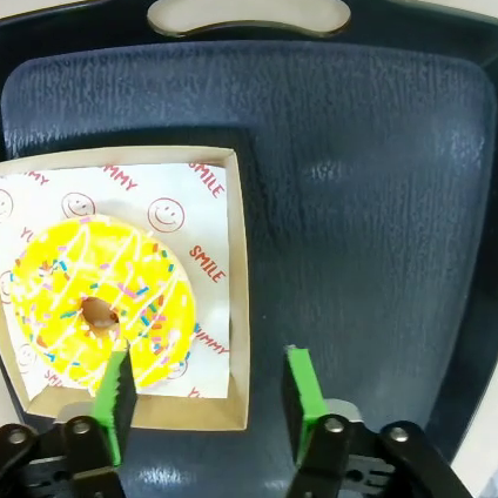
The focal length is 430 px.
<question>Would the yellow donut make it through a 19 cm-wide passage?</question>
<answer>yes</answer>
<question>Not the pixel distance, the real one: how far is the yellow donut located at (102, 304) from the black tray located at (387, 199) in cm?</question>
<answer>14.3 cm</answer>
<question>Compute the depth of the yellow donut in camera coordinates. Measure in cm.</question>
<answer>19.0 cm</answer>
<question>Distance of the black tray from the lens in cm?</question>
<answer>19.1 cm</answer>
